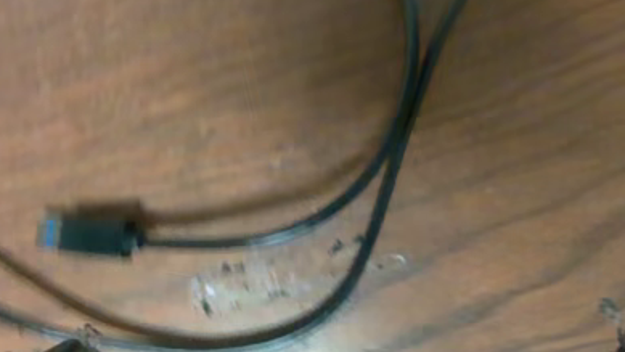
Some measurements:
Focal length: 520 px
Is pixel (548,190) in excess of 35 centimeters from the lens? No.
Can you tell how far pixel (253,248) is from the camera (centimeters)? Roughly 19.4 centimeters.
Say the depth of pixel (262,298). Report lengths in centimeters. Roughly 19.3 centimeters.
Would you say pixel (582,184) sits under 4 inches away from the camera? No.
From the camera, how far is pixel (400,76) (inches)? Roughly 7.4 inches.
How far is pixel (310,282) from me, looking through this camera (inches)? Roughly 7.5 inches.
